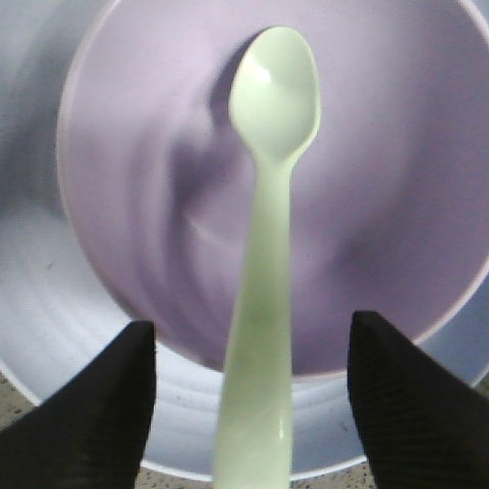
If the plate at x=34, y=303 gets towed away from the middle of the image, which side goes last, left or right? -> right
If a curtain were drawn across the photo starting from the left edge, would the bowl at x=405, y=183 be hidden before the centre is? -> no
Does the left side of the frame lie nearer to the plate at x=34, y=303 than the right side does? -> yes
